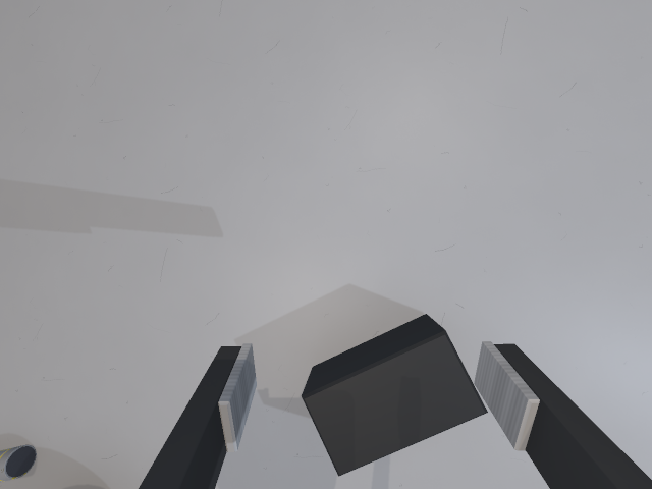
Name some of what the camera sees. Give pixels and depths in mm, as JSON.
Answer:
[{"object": "block", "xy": [389, 394], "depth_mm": 136}]

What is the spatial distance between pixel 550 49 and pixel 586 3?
3.3 centimetres

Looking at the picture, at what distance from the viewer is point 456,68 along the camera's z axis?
0.177m

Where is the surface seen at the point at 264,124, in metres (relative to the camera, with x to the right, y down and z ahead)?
(-0.041, -0.079, 0.189)

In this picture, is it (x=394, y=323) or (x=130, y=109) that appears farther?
(x=130, y=109)

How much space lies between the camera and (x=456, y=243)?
0.174 m

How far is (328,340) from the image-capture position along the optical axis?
0.180 metres

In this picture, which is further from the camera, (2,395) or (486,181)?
(2,395)

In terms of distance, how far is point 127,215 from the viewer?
197 millimetres

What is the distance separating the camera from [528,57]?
0.173 metres

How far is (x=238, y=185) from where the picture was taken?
0.189m

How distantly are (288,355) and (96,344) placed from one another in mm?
134

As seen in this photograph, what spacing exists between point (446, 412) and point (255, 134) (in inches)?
7.50

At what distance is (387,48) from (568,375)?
0.737ft

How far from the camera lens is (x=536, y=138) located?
171mm

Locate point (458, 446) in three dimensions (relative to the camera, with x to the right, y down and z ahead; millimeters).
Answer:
(79, 120, 170)

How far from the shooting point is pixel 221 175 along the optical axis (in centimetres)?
19.1
